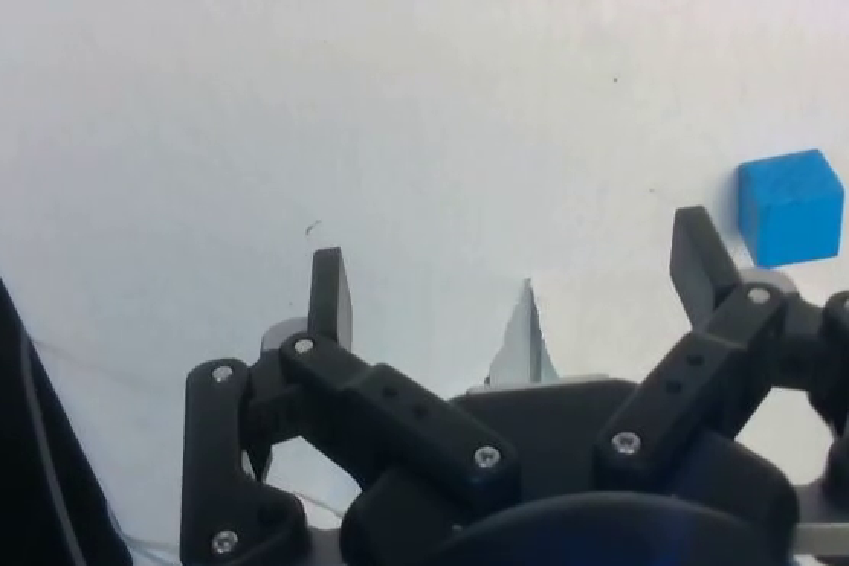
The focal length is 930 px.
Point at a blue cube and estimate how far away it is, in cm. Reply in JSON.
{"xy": [790, 194], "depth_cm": 55.9}
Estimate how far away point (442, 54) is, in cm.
54.8
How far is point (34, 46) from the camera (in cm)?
55.3
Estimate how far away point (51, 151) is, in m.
0.600
